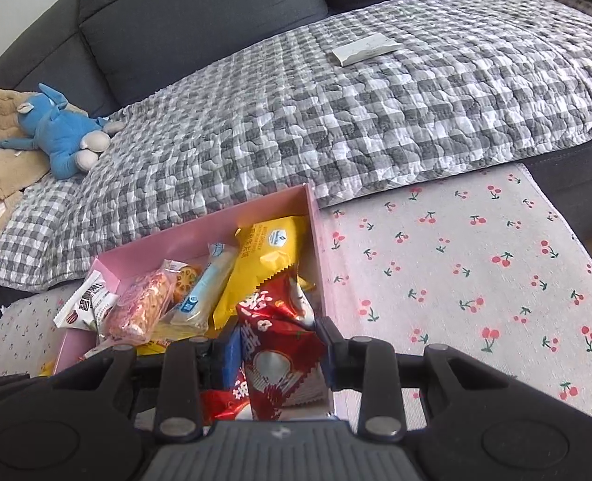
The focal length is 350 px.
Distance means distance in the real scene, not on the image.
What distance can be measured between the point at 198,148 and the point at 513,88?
1.157ft

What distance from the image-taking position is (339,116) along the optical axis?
1.052 feet

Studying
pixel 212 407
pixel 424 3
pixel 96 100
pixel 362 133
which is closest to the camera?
pixel 212 407

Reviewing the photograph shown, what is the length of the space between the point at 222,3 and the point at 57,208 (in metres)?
0.55

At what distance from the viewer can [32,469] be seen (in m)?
0.03

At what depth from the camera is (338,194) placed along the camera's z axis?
12.36 inches

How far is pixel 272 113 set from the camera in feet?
1.17

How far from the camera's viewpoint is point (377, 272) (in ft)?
0.88

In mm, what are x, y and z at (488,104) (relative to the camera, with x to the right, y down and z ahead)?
(189, -133, 285)

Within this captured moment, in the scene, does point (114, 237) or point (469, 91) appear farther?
point (114, 237)

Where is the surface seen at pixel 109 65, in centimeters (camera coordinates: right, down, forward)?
(-45.8, -43.9, 69.6)

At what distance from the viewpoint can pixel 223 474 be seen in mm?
44

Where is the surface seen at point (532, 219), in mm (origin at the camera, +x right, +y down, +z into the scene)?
(199, -18, 244)

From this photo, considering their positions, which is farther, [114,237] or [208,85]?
[208,85]

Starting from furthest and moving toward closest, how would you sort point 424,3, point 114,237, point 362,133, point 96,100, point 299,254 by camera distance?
point 96,100
point 424,3
point 114,237
point 362,133
point 299,254

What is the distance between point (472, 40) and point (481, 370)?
0.41 metres

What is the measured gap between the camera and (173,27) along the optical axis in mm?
645

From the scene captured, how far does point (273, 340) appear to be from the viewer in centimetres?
12.1

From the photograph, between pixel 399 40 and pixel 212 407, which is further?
pixel 399 40

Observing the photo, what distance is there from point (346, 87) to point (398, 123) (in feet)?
0.24

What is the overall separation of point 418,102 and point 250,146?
0.17 m

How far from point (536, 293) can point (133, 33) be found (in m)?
0.89

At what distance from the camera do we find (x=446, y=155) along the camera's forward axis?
0.961ft
